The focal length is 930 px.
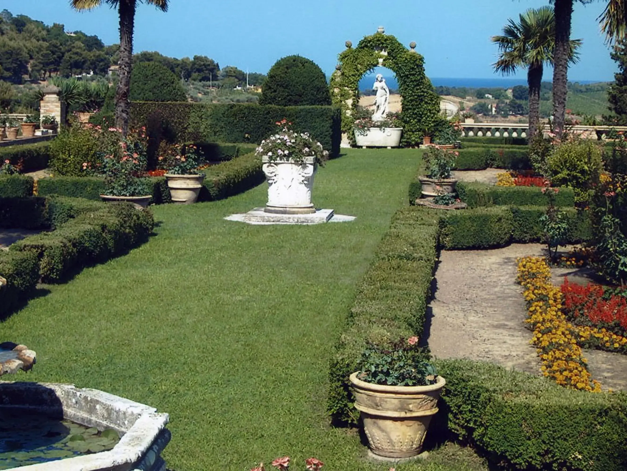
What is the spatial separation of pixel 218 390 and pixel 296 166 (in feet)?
31.2

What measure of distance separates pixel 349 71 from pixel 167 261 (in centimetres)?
2316

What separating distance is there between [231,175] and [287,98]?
9.96 m

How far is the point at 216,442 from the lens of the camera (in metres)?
6.63

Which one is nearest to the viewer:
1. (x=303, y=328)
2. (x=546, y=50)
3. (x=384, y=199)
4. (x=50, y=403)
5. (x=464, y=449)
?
(x=50, y=403)

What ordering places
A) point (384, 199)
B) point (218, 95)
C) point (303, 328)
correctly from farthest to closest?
point (218, 95) → point (384, 199) → point (303, 328)

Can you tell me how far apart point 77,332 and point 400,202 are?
37.0ft

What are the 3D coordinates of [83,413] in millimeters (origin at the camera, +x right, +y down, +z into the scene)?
(-1390, 1077, 5654)

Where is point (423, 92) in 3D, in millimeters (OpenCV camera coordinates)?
(4021, -5202, 33945)

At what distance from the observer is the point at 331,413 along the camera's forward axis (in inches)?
280

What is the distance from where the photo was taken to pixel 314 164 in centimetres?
1706

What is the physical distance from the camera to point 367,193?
21063 mm

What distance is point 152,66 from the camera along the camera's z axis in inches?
1171

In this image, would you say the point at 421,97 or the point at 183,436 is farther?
the point at 421,97

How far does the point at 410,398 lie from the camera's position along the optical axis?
6.33 metres

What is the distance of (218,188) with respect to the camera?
19.6 meters

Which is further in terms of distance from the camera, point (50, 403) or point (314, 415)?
point (314, 415)

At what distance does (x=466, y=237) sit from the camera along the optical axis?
15.5m

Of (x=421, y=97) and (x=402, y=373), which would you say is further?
(x=421, y=97)

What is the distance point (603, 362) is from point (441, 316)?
215 centimetres

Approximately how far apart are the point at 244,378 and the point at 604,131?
24744 mm

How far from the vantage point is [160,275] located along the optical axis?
481 inches

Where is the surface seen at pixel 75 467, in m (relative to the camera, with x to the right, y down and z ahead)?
(-1.12, 1.08, 4.38)
